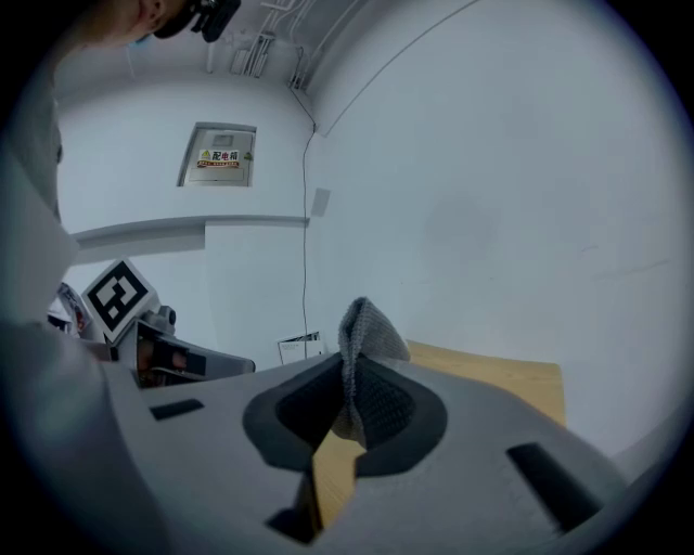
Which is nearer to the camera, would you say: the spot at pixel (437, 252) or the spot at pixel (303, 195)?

The spot at pixel (437, 252) is closest.

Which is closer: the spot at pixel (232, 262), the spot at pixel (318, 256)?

Pretty sure it's the spot at pixel (232, 262).

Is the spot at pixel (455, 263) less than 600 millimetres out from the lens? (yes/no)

yes

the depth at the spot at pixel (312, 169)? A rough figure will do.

About 1006 millimetres from the camera.

